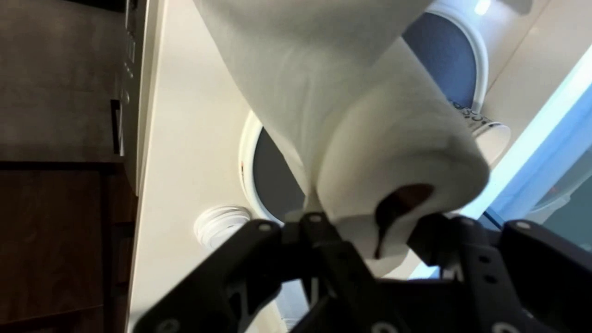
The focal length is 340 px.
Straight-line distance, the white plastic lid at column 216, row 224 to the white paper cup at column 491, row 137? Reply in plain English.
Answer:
I get 0.430 m.
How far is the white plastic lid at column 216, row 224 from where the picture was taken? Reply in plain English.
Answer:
The camera is 0.534 m from the white plastic lid at column 216, row 224.
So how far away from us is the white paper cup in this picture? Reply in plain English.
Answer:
The white paper cup sits about 0.488 m away.
